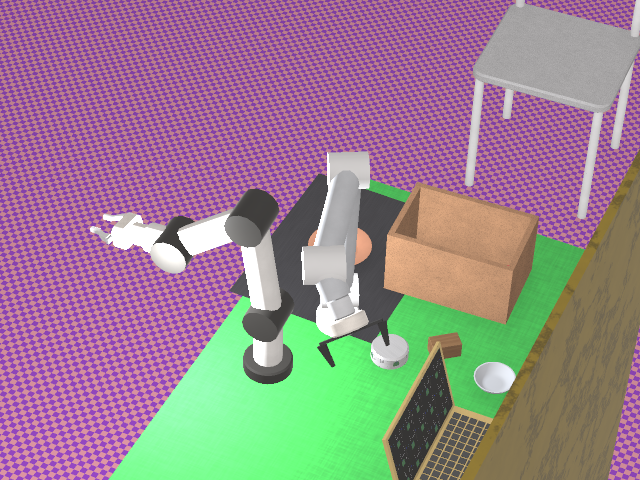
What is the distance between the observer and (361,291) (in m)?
4.19

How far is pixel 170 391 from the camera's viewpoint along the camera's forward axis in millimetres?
5121

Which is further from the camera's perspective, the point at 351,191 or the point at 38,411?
the point at 38,411

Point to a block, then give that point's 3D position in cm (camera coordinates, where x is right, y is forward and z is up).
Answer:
(447, 345), at (28.5, 401.0, -23.6)

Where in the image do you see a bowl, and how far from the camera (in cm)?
[494,377], 399.1 cm

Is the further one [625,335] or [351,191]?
[625,335]

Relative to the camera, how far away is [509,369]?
3983 millimetres

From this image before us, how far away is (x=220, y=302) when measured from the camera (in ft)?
17.68

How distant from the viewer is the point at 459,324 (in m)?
4.12

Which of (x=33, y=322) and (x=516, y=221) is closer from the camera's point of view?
(x=516, y=221)

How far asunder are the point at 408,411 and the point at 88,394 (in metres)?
1.65

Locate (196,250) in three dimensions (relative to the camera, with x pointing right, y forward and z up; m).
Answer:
(-0.260, 3.776, -0.022)

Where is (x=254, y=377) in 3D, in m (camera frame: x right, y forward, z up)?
(-0.145, 3.957, -0.303)

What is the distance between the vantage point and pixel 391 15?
6.48m

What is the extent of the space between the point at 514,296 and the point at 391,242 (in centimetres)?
31.2

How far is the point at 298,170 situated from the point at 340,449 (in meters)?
2.12

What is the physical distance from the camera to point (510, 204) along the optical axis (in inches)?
226.16

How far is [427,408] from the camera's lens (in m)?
3.78

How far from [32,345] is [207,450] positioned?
1.55 m
